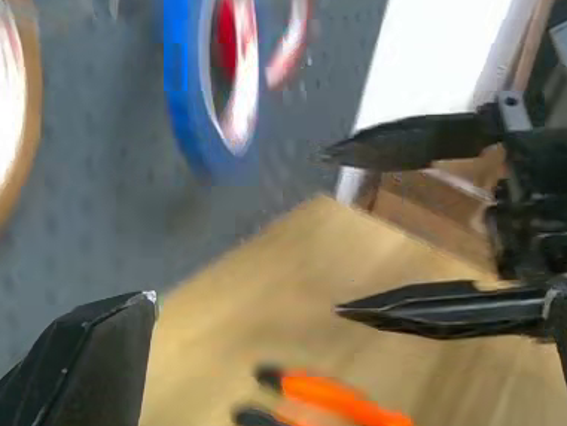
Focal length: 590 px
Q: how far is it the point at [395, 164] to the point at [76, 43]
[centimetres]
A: Looks like 15.2cm.
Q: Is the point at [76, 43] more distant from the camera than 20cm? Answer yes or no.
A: Yes
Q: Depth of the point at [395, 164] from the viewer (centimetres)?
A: Its depth is about 26.7cm.
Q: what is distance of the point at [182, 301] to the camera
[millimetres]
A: The depth is 415mm.
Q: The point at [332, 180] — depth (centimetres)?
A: Maybe 62.4cm.
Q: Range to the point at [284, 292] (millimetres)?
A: It's 450mm away.
